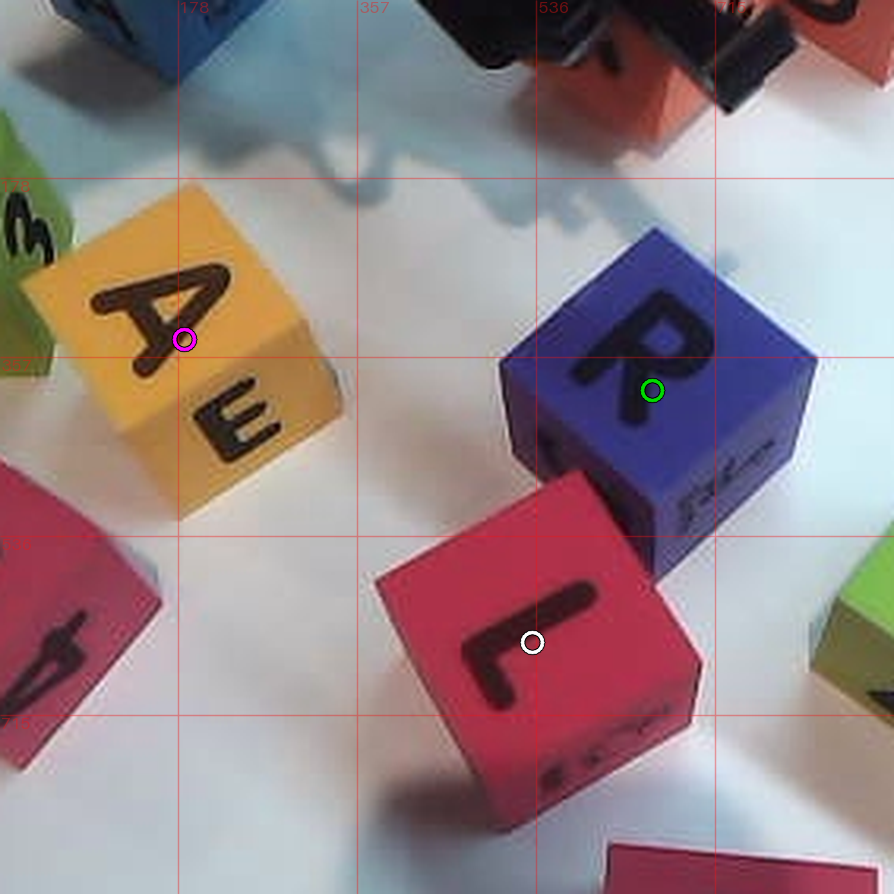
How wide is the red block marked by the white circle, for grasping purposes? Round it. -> 5 cm, roughly.
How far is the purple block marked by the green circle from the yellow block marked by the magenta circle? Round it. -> Looks like 11 cm.
